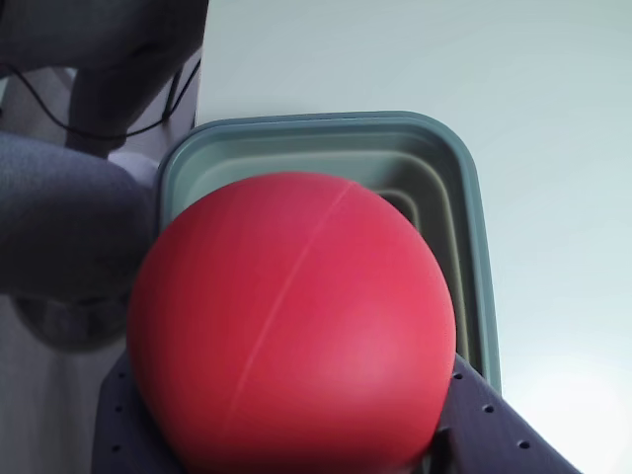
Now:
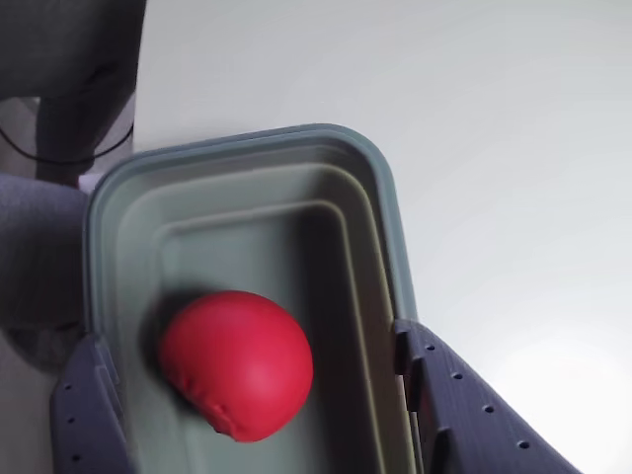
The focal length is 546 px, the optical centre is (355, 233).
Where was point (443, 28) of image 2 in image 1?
[511, 36]
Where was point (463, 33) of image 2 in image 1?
[530, 43]
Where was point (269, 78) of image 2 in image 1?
[338, 66]
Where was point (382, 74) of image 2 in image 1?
[452, 75]
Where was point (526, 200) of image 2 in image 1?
[583, 212]
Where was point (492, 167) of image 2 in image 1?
[553, 176]
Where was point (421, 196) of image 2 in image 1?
[485, 197]
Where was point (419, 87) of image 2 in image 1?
[487, 91]
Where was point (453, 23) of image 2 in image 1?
[520, 33]
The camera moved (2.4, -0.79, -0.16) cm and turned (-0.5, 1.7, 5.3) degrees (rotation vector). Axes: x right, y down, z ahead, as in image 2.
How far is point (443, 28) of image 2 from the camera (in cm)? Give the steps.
Match in image 1: (511, 36)
Lens distortion: too large to triangulate
Estimated depth ≈ 33.1 cm
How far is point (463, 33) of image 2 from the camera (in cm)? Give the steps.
Match in image 1: (530, 43)
Lens distortion: too large to triangulate
Estimated depth ≈ 32.9 cm
